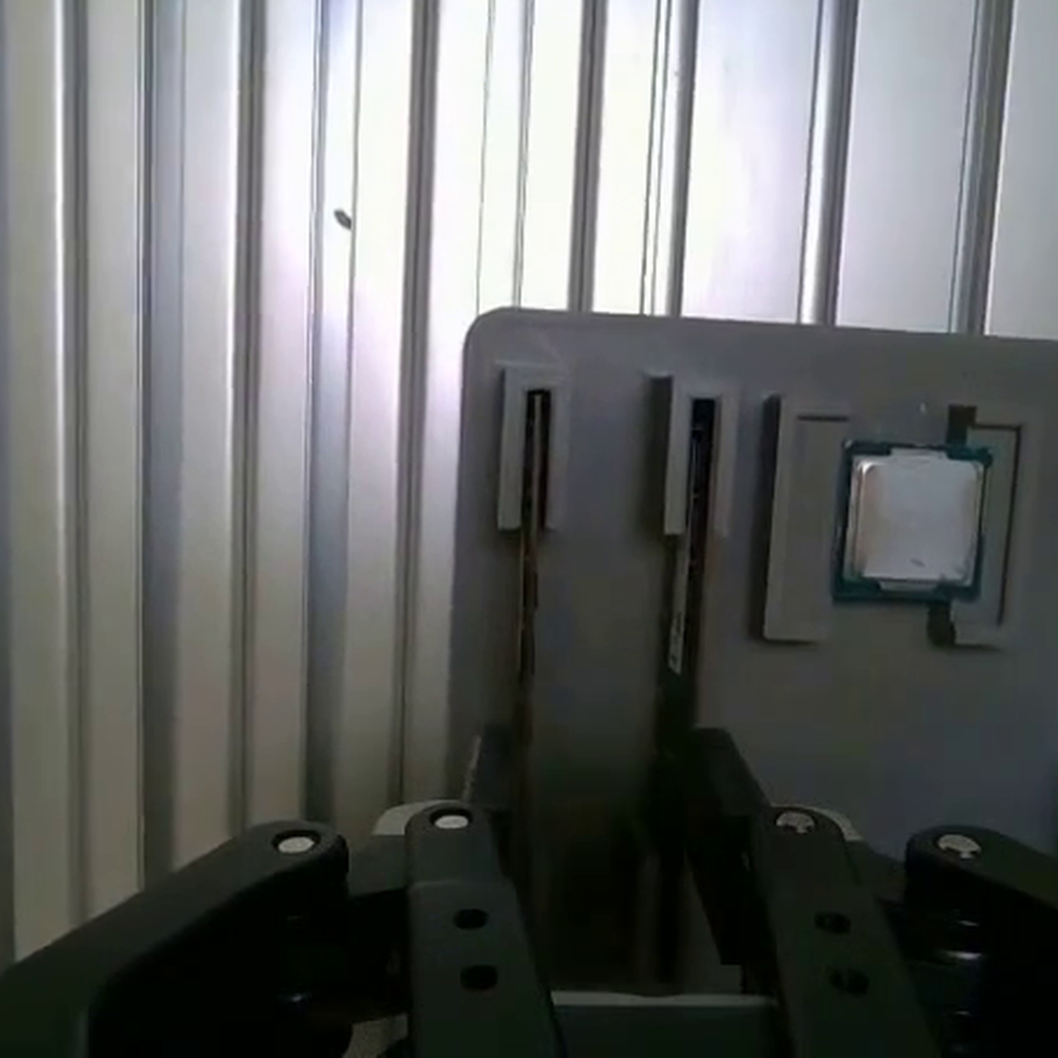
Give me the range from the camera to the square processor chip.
Around 215 mm
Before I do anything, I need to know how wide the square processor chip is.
Around 34 mm
